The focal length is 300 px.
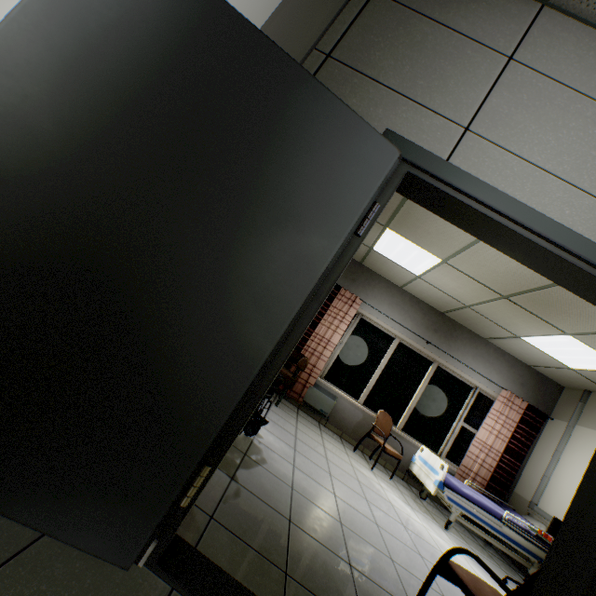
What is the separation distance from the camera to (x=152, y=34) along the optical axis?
1137 mm

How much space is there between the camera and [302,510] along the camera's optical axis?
2.35 m

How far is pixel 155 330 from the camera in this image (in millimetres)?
1129

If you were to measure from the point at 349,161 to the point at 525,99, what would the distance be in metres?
1.04

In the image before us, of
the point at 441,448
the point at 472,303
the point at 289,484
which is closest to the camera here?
the point at 289,484

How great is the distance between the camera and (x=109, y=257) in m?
1.10

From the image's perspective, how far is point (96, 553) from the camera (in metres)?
1.08

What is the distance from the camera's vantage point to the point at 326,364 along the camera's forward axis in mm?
6301

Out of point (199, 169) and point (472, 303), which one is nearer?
point (199, 169)

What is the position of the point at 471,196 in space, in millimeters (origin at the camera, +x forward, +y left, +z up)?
(1409, -821, 482)

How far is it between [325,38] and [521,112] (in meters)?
1.09

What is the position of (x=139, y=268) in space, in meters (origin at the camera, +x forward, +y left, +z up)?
(1.12, 0.60, 0.11)

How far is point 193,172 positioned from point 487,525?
229 inches

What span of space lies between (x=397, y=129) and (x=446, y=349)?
5.71m

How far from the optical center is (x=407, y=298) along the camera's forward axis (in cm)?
640

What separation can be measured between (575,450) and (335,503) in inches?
197

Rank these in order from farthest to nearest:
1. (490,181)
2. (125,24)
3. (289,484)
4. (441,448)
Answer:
(441,448) → (289,484) → (490,181) → (125,24)

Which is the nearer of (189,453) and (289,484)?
(189,453)

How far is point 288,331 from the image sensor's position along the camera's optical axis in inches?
51.2

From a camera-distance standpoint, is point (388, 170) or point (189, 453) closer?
point (189, 453)

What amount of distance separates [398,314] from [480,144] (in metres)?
5.14

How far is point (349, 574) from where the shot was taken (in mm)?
1962

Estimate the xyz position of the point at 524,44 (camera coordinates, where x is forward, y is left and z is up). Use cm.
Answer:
(157, -119, 134)
